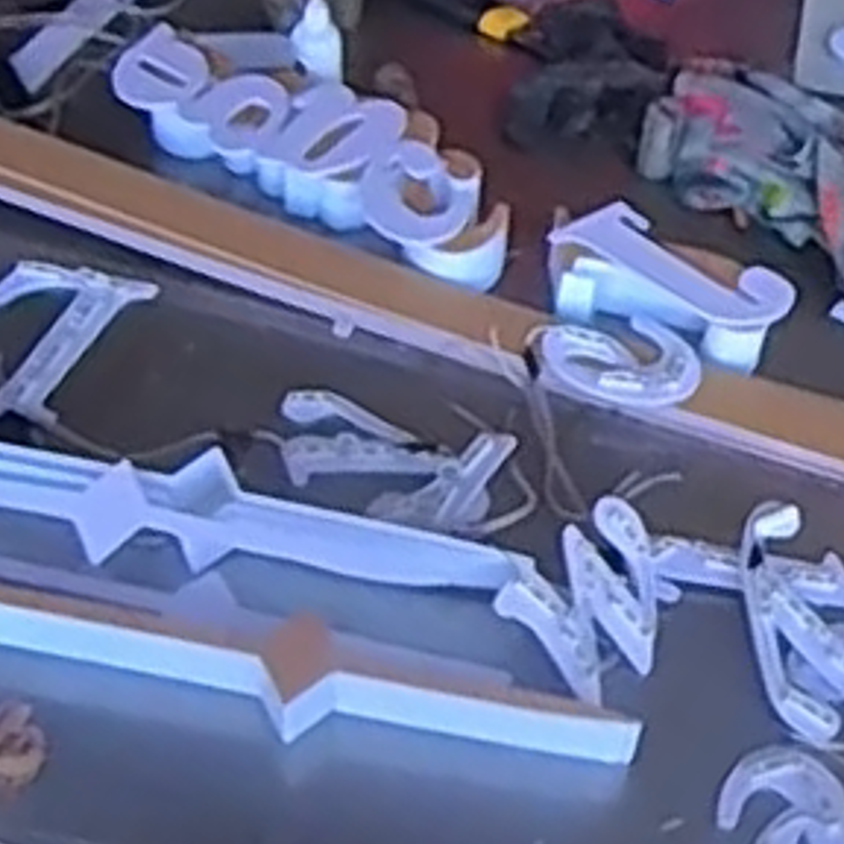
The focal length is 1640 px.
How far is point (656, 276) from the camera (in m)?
0.970
